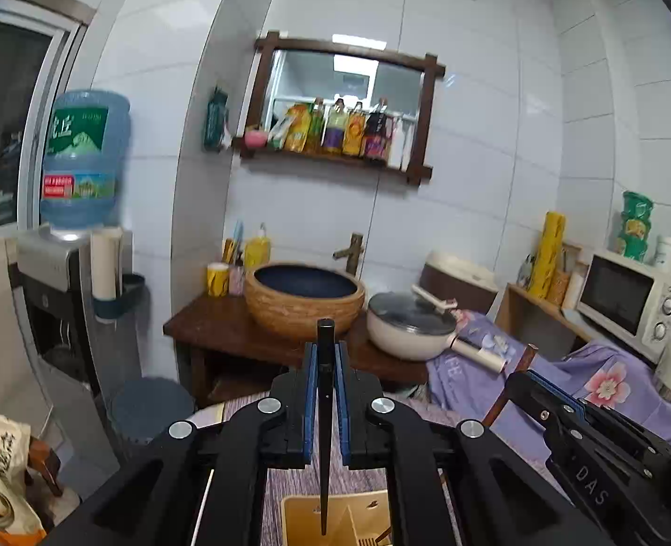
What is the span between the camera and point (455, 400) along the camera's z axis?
0.716m

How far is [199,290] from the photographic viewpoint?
3.199 feet

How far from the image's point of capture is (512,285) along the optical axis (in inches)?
44.90

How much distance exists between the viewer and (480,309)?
0.950 m

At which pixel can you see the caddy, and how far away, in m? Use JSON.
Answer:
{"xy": [296, 515], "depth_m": 0.222}

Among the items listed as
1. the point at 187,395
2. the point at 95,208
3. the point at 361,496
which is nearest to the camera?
the point at 361,496

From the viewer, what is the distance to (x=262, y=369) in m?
1.012

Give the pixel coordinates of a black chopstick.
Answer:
(324,411)

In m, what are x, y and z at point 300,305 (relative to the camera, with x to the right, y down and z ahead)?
(-0.090, 0.083, 0.746)

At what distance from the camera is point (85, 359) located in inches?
21.85

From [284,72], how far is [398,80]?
46.6cm

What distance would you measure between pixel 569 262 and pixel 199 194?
55.89 inches

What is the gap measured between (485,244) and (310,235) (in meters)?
0.751

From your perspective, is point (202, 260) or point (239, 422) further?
point (202, 260)

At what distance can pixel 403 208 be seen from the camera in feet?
3.616

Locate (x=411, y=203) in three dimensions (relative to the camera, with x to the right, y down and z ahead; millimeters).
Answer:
(300, -276, 1096)

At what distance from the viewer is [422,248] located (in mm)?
1142

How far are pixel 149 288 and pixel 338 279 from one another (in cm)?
64.9

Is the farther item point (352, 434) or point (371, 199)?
point (371, 199)
